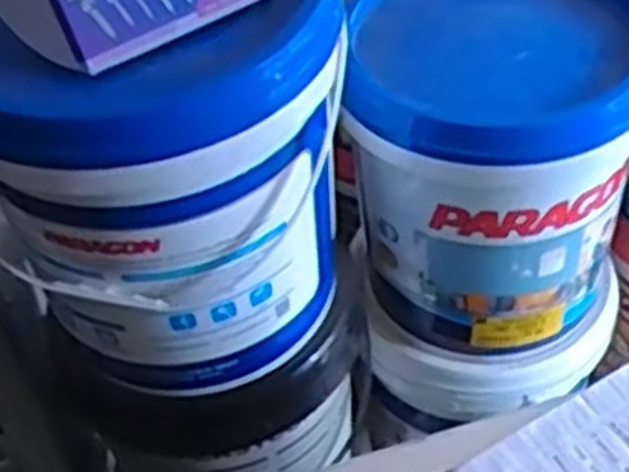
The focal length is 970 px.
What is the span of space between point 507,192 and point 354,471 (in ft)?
1.180

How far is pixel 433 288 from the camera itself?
3.177 feet

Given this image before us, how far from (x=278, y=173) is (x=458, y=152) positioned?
21.0cm

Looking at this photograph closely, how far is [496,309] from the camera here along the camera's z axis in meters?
0.956

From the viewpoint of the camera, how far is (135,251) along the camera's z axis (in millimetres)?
686

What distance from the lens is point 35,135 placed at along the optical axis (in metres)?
0.596

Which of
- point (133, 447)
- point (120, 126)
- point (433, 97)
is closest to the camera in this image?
point (120, 126)

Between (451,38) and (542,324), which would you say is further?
(542,324)

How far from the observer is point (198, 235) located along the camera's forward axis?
2.261 ft

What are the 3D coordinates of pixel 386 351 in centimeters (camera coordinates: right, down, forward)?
(7.6, 12.2, 102.8)

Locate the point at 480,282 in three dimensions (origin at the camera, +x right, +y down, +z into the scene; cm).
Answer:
(15.9, 4.4, 93.1)

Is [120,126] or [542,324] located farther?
[542,324]

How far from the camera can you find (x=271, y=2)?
66.3cm

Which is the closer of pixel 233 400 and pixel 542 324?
pixel 233 400

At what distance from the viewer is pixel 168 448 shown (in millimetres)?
902

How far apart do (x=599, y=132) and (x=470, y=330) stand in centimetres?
26.6

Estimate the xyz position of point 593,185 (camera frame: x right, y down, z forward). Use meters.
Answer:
(0.250, -0.045, 0.863)

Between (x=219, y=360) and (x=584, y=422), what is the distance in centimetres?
34.0

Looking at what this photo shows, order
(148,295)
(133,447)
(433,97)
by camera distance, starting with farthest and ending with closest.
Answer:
(133,447), (433,97), (148,295)

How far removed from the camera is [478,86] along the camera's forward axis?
85.3cm

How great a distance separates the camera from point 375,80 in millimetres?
824

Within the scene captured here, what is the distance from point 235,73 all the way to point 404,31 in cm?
33.3

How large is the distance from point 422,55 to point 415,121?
9.0 centimetres
